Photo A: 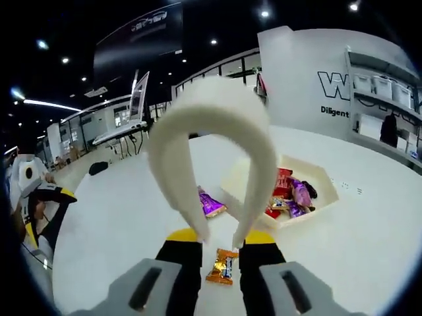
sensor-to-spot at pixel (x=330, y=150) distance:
420 mm
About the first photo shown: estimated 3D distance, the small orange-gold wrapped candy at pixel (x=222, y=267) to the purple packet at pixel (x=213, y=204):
104 mm
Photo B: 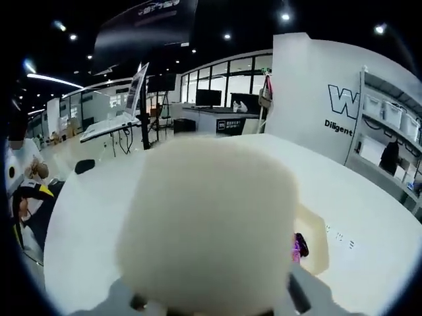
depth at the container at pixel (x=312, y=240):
183 mm
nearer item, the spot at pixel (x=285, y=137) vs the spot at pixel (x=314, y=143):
The spot at pixel (x=314, y=143)
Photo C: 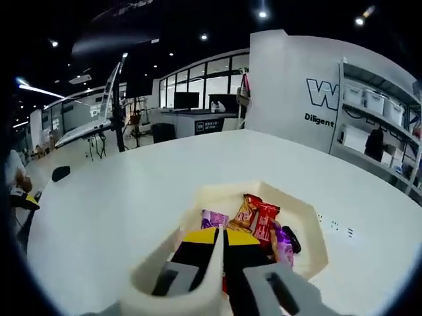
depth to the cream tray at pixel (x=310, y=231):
160 mm
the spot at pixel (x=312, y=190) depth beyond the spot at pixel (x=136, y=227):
110 mm
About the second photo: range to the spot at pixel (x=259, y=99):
2206 mm
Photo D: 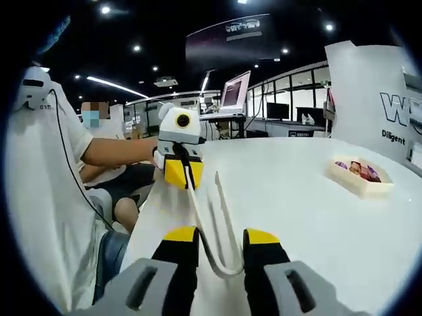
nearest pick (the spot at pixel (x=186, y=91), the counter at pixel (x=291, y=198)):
The counter at pixel (x=291, y=198)
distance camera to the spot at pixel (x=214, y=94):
5017 mm
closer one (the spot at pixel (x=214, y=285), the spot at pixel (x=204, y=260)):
The spot at pixel (x=214, y=285)
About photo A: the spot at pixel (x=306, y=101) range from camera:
1842 mm
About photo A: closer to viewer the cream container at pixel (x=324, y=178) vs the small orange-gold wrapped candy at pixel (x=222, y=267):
The small orange-gold wrapped candy
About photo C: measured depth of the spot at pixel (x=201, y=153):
477 mm
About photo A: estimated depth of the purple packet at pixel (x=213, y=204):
206 mm
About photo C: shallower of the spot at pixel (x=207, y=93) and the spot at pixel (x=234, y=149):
The spot at pixel (x=234, y=149)
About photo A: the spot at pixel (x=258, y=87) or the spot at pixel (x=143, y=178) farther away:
The spot at pixel (x=258, y=87)
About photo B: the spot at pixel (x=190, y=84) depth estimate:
4662 mm
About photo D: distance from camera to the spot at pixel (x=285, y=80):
3503 mm
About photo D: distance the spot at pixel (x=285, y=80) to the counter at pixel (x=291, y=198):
4809 mm
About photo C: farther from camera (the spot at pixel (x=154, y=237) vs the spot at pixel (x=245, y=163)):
The spot at pixel (x=245, y=163)
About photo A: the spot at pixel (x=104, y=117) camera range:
3898 mm
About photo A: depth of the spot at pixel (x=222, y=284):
104 mm
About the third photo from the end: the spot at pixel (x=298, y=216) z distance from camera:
233 mm
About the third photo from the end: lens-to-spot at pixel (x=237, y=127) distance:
2154 mm
